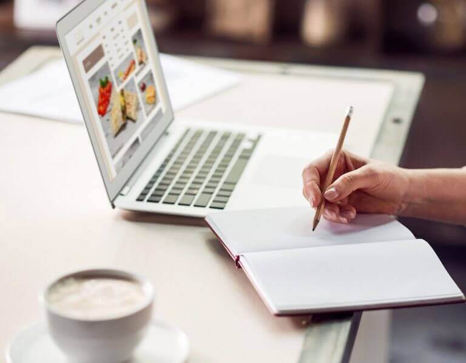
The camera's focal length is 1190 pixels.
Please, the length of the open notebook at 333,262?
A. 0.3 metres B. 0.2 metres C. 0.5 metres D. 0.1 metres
A. 0.3 metres

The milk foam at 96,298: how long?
0.1 metres

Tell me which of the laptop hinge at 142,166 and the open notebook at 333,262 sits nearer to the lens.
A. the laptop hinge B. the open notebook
B. the open notebook

